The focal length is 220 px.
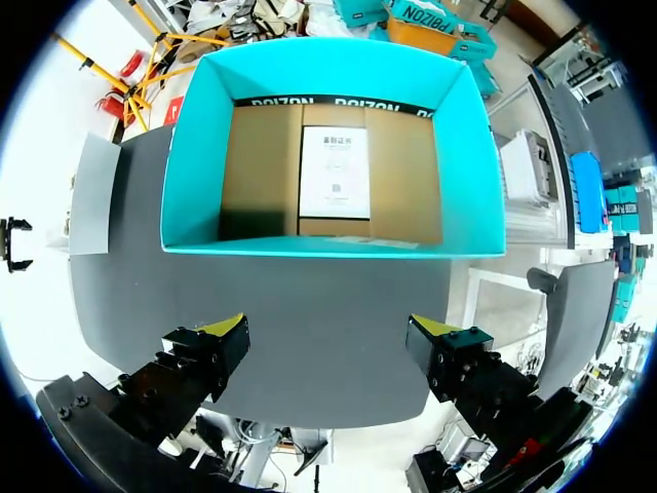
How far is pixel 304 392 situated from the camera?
35.6 centimetres

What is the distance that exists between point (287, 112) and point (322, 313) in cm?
36.5

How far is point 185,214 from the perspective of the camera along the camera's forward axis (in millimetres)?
235

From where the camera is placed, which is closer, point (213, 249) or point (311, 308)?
point (213, 249)

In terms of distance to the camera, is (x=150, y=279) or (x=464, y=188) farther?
(x=150, y=279)

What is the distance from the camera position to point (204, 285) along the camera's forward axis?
0.35 meters

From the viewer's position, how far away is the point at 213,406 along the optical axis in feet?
1.16

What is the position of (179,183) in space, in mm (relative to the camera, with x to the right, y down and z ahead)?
(-188, -75, 215)

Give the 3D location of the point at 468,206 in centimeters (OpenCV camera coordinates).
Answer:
(20.1, -5.4, 26.5)

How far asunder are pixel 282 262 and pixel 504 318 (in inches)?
30.55

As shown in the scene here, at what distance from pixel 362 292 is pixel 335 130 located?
0.926 feet

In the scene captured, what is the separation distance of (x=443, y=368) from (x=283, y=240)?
0.814 ft

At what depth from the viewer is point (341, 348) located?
355 millimetres

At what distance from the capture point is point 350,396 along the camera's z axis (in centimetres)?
35.8

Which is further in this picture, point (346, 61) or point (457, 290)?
point (457, 290)

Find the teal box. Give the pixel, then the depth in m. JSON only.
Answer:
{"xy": [329, 72], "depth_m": 0.257}

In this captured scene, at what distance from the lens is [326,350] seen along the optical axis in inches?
13.95

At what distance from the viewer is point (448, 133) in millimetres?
296
